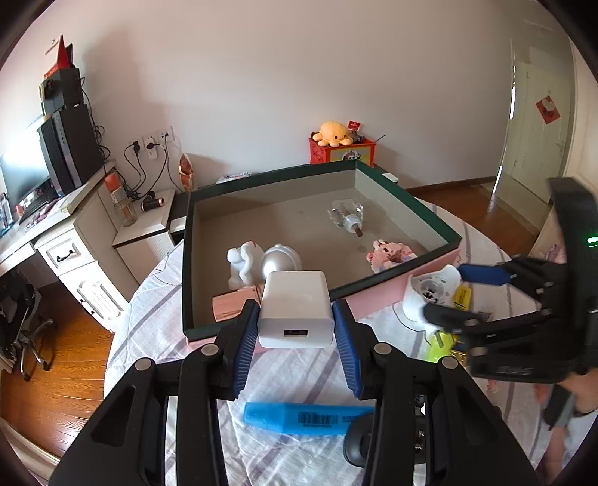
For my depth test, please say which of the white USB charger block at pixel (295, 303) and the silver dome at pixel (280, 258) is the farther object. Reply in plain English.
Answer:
Of the white USB charger block at pixel (295, 303) and the silver dome at pixel (280, 258), the more distant from the viewpoint is the silver dome.
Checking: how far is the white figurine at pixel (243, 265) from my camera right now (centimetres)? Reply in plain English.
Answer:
Relative to the camera, the white figurine at pixel (243, 265) sits at a depth of 21.6 centimetres.
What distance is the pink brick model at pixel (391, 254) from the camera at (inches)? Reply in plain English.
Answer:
The estimated depth of the pink brick model at pixel (391, 254) from the camera is 9.3 inches.
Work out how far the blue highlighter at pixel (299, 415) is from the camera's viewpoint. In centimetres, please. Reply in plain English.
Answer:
The depth of the blue highlighter at pixel (299, 415) is 13.5 centimetres.
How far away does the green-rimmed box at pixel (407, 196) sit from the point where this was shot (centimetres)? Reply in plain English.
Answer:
The depth of the green-rimmed box at pixel (407, 196) is 27.7 centimetres.
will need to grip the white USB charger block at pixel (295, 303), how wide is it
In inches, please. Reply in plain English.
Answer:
Measured across, the white USB charger block at pixel (295, 303) comes to 1.3 inches.
